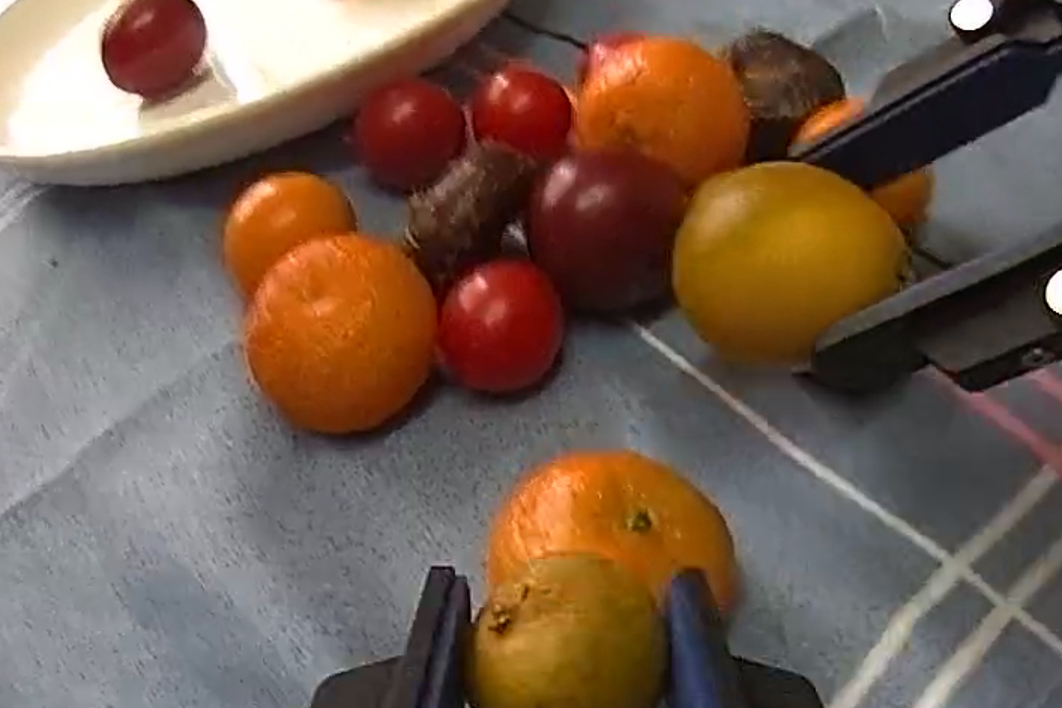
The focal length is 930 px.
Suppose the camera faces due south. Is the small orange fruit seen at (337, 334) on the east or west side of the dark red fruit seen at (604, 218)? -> east
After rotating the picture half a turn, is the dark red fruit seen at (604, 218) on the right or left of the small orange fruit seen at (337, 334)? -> left
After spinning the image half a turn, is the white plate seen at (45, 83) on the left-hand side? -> no
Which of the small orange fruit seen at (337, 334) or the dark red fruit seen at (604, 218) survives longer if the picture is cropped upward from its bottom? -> the dark red fruit
